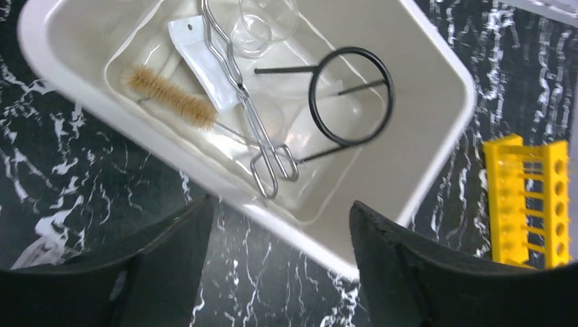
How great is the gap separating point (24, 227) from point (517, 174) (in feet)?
2.250

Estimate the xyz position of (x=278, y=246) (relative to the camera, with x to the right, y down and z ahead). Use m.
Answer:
(-0.007, 0.101, 0.370)

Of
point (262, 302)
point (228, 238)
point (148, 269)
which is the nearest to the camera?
point (148, 269)

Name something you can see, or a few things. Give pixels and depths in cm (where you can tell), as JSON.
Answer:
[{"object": "tub", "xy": [436, 75], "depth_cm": 27.3}, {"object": "forceps", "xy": [236, 85], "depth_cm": 31.7}, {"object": "brush", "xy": [170, 99], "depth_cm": 29.0}, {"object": "ring stand", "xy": [312, 95]}]

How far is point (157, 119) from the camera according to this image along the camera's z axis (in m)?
0.291

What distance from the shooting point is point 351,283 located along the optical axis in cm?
41.5

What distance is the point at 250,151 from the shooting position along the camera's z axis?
0.337 meters

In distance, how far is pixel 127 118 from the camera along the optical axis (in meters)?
0.166

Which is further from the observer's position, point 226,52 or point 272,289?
point 272,289

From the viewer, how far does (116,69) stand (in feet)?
0.840

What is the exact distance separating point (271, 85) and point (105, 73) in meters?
0.169

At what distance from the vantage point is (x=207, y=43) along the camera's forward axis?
0.999 ft

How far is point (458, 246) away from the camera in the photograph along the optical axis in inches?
19.19

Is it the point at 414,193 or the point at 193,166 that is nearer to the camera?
the point at 193,166

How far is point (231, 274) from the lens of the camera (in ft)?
1.150

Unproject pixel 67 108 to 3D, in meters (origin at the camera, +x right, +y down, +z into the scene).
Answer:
(-0.206, -0.055, 0.277)

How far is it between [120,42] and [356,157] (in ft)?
0.864

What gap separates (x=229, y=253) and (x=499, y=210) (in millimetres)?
458
